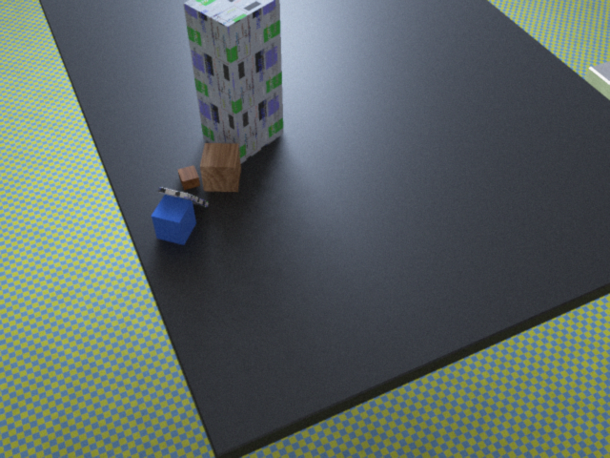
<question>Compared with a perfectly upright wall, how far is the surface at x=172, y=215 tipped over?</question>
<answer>89°.</answer>
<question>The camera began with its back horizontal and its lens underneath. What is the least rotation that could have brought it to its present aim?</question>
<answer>41°.</answer>
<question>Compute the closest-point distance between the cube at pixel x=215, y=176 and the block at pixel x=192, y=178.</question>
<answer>7 millimeters.</answer>
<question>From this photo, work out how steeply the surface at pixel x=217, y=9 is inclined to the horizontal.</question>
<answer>0°.</answer>
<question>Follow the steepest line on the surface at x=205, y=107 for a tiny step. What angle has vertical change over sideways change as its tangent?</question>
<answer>90°.</answer>
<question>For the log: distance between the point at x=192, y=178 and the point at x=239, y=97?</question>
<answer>137 millimeters.</answer>
